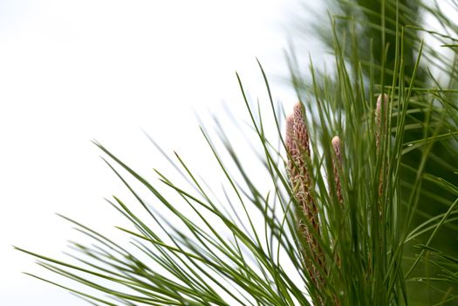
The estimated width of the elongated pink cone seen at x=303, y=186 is 1.0 cm.
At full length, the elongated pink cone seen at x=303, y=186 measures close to 12.0 cm.
